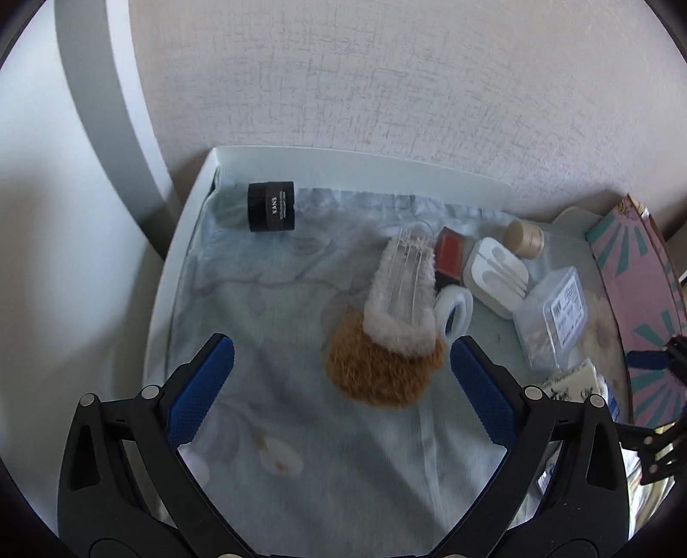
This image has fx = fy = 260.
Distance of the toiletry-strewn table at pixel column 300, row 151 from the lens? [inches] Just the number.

6.6

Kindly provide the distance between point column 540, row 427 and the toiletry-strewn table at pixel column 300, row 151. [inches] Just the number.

7.6

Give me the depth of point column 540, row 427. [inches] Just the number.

1.9

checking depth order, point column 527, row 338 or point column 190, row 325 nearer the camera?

point column 190, row 325

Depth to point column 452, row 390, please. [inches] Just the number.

5.0

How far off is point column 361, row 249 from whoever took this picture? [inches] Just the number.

6.4

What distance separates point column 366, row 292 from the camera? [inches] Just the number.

5.9

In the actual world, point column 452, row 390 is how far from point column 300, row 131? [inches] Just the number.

7.2

